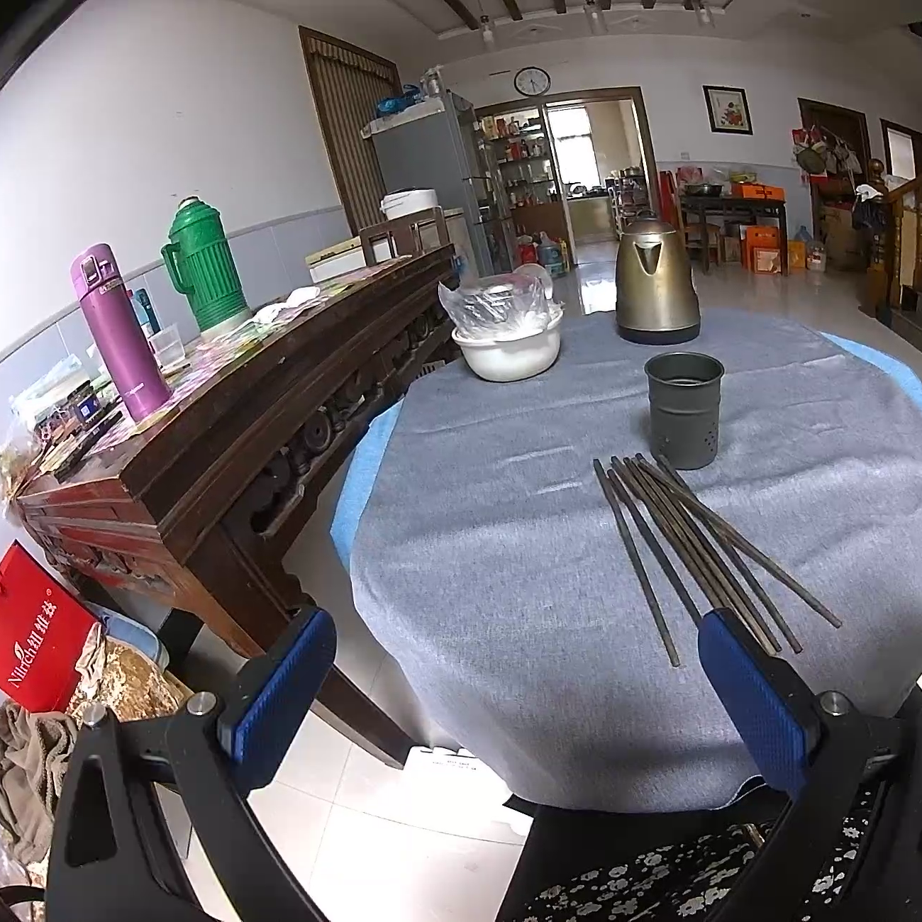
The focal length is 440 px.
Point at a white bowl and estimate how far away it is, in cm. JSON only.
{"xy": [512, 359], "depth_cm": 70.0}
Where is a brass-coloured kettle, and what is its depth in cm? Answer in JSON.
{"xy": [657, 306], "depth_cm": 70.3}
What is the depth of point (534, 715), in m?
0.272
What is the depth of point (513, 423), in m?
0.602
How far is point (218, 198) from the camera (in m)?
1.236
